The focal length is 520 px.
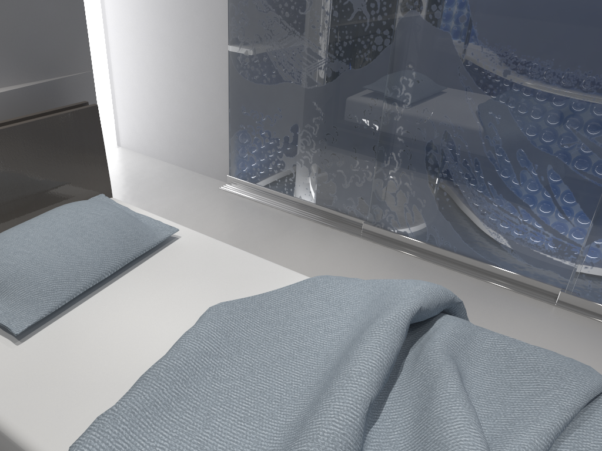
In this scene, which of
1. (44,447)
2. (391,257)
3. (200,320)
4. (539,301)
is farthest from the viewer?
(391,257)

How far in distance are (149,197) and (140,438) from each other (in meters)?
2.29

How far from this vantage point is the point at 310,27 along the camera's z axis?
2.73 m

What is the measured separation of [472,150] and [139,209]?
1567 mm

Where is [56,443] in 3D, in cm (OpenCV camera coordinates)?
(-57, 51, 121)

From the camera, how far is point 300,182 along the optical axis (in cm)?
316

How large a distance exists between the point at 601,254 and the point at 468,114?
867mm

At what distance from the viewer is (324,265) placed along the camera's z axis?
8.90 feet

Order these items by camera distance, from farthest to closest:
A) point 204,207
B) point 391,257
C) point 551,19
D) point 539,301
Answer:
point 204,207 > point 391,257 > point 539,301 > point 551,19

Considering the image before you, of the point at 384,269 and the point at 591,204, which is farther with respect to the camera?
the point at 384,269

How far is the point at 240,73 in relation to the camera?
122 inches

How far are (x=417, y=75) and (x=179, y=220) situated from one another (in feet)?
5.06

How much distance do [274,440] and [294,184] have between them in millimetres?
2124

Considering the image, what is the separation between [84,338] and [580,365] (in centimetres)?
140

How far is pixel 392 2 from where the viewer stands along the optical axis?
2457mm

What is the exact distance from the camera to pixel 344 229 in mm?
3044

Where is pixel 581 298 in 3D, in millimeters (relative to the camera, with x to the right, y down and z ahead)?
(1325, 343, 2466)

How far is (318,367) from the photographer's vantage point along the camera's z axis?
142 centimetres

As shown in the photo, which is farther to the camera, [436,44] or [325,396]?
[436,44]

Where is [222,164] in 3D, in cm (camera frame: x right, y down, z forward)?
(-52, -41, 348)

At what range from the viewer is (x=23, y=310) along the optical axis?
1.53m

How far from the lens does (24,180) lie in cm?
199
